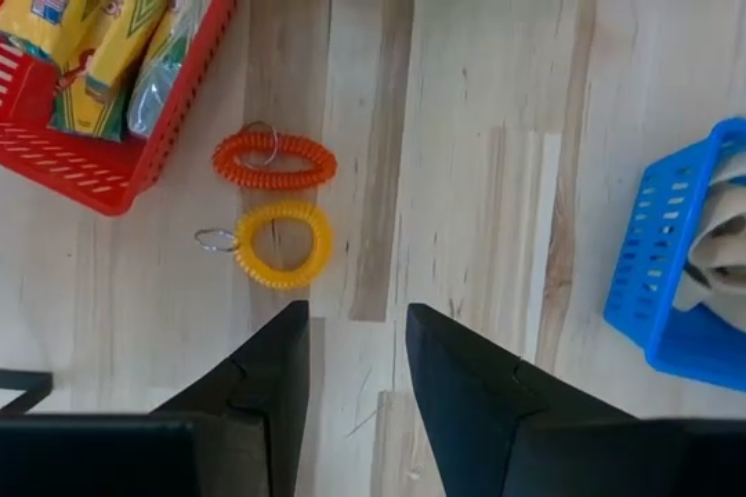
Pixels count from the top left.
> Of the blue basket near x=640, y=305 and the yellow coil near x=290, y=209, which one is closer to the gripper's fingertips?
The yellow coil
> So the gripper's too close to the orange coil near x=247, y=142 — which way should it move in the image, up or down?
Down
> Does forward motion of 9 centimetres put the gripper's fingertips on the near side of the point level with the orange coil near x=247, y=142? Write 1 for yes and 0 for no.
1
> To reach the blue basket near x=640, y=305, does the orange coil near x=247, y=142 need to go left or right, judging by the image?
Right
